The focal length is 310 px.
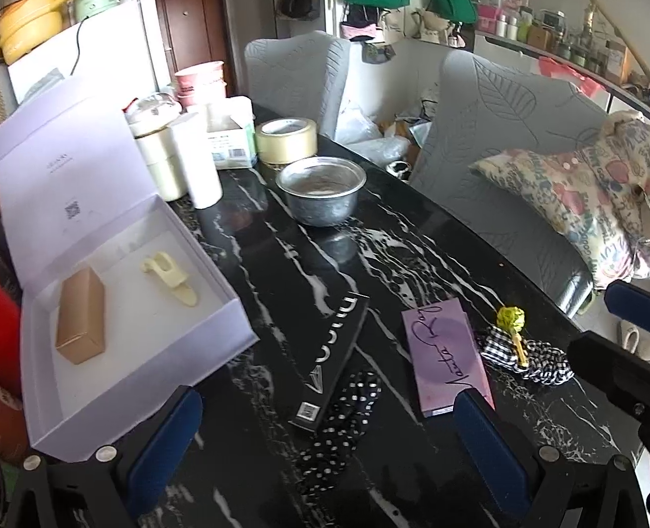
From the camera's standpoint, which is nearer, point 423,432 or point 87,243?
point 423,432

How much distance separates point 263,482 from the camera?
0.169 metres

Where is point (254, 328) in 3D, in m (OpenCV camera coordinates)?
(-0.063, 0.056, 0.262)

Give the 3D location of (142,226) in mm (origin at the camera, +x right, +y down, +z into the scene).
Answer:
(-230, -53, 336)

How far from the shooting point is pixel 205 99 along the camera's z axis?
1.439ft

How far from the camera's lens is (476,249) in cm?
32.7

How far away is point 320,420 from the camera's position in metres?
0.179

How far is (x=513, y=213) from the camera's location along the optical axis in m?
0.428

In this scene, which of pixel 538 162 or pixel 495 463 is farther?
pixel 538 162

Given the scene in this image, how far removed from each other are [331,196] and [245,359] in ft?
0.575

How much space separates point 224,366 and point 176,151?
27.6 cm

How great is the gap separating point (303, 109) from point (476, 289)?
557mm

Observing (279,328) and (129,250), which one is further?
(129,250)

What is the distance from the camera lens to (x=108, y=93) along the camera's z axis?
1.038 feet

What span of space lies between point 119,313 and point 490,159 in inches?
20.91

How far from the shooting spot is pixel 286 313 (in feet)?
0.895

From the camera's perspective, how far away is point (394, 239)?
33.8cm
